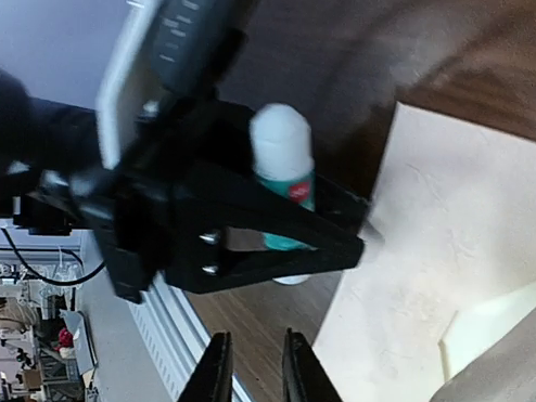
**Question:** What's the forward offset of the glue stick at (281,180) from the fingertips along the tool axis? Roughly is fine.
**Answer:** about 61 millimetres

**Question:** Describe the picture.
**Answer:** A black robot gripper holds a small white-capped teal tube above a brown wooden surface, beside a pale flat sheet, with a cluttered room in the background.

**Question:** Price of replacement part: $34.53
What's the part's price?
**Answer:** It's $34.53.

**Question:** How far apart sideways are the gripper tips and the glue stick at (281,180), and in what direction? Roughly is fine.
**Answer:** right 10 millimetres

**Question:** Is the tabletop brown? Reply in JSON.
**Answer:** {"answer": "yes"}

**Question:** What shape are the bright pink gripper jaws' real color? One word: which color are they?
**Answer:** Black

